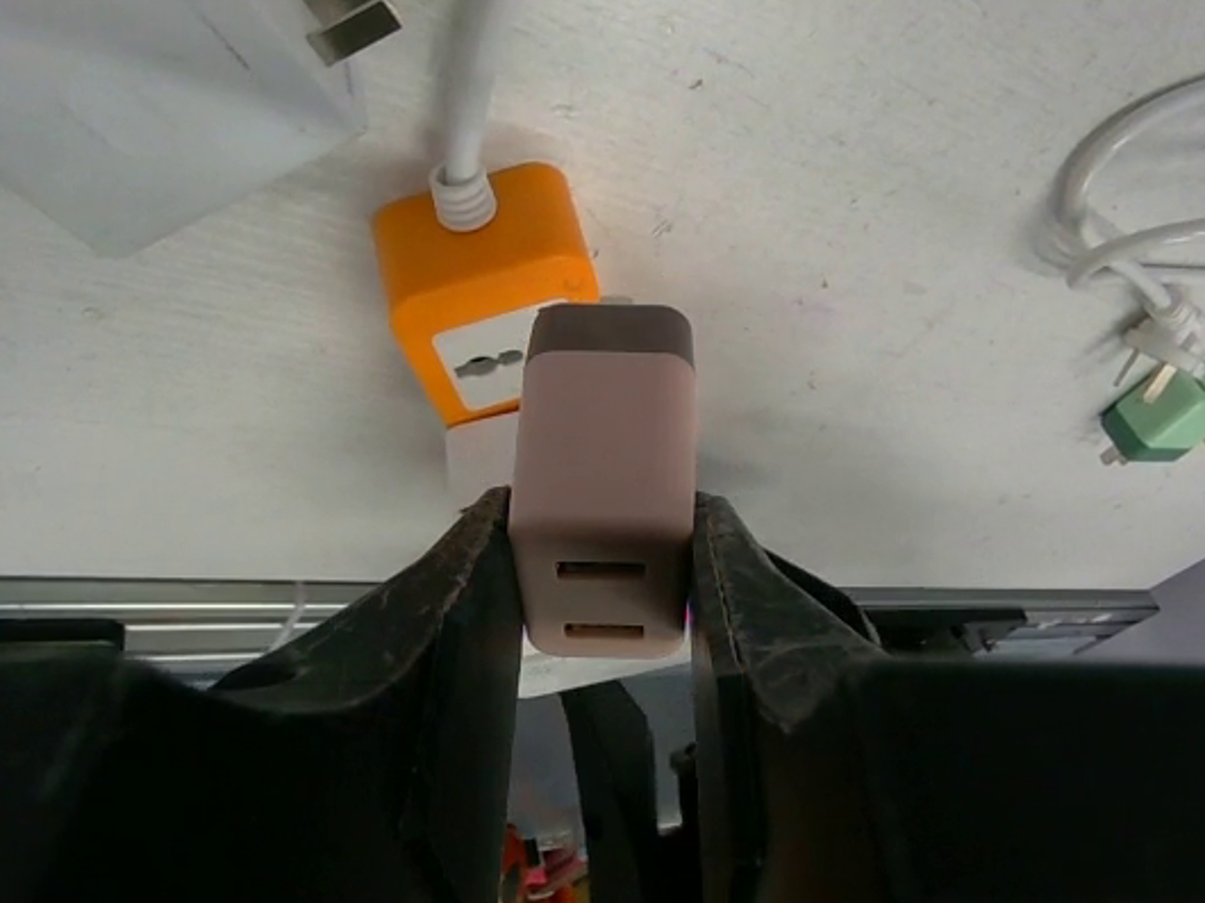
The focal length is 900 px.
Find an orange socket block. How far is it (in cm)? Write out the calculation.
Position in the image: (467, 292)
Endpoints: (393, 324), (591, 264)
Span in pixels = sqrt((591 - 393)^2 + (324 - 264)^2) = 207 px
Real span ≈ 4.7 cm
Depth = focal length * real span / span in pixels = 900 * 4.7 / 207 = 20.4 cm
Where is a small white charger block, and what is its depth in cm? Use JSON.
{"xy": [139, 64], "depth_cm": 13.9}
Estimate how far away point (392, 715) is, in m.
0.08
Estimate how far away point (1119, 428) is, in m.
0.42
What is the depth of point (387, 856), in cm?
7.7
